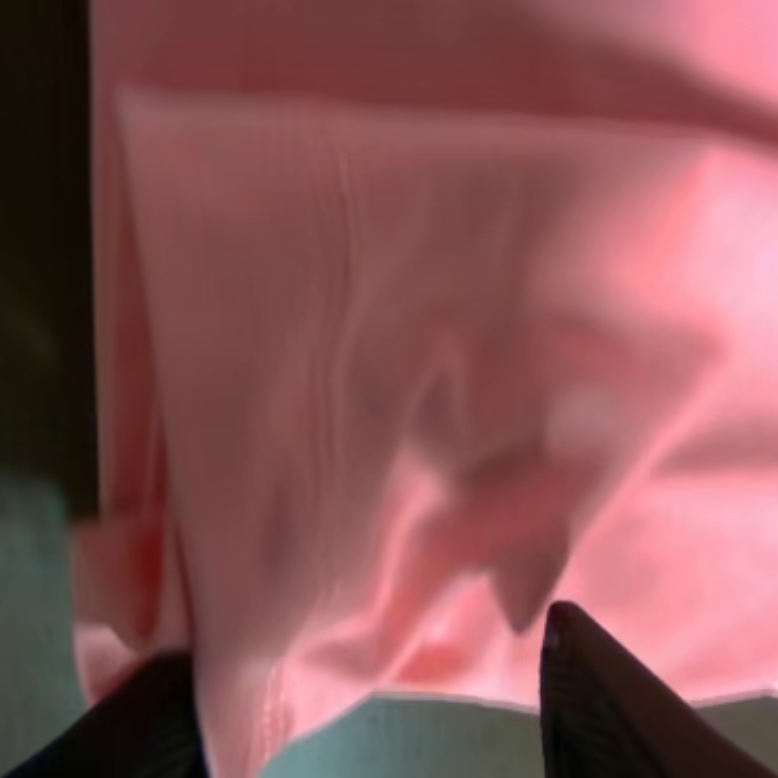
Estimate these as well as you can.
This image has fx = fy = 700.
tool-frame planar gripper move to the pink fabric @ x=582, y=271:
Right 0.029 m / up 0.044 m
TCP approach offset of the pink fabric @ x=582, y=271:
0.023 m
